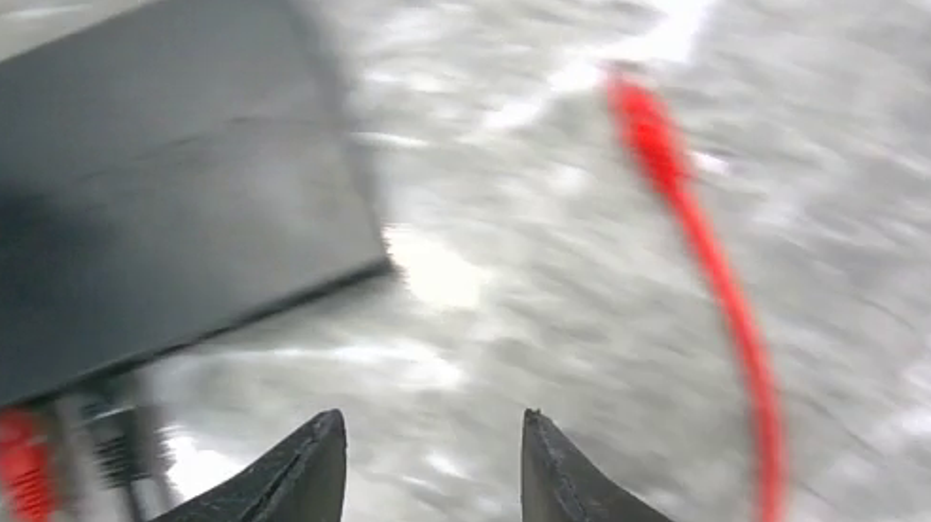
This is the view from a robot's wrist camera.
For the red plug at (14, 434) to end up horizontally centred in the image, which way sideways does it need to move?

right

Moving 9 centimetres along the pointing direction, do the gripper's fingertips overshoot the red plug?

yes

